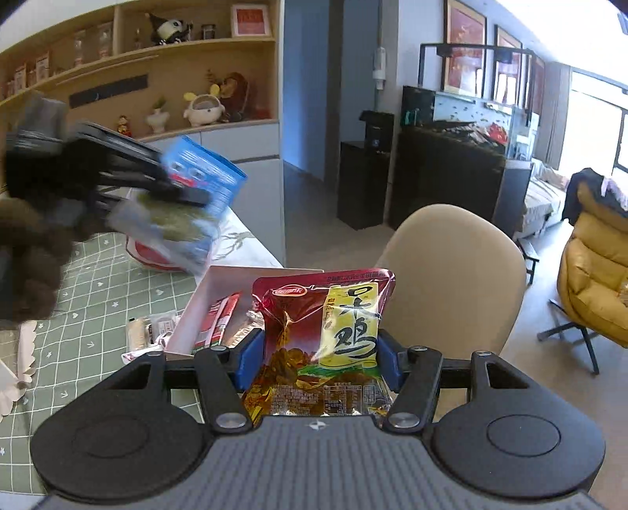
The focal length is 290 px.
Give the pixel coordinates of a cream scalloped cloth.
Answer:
(23,365)

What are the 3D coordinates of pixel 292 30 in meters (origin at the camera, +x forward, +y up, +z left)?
(2.460, 2.607, 0.284)

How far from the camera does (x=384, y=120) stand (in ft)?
6.979

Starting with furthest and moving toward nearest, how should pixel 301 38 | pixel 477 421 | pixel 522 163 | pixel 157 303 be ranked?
pixel 301 38 > pixel 522 163 > pixel 157 303 > pixel 477 421

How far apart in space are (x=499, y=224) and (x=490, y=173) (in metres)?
0.369

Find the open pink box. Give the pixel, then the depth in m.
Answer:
(204,297), 0.460 m

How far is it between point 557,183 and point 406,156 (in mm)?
2809

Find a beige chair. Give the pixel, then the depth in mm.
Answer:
[451,274], 595 mm

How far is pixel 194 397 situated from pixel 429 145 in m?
2.167

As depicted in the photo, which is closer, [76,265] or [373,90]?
[76,265]

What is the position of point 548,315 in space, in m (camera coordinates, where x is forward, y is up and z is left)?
(1.625, -0.366, -1.685)

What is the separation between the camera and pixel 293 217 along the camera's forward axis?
268.9 cm

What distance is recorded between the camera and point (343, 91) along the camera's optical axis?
2.837m

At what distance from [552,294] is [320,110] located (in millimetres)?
3047

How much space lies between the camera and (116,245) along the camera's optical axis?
66.2 centimetres

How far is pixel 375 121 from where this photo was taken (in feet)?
7.195

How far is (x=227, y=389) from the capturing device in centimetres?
6.9

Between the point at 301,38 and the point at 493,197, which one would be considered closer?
the point at 493,197

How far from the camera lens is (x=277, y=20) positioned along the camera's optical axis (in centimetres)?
112.5

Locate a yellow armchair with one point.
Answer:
(592, 283)

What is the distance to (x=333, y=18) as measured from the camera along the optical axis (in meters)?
2.400
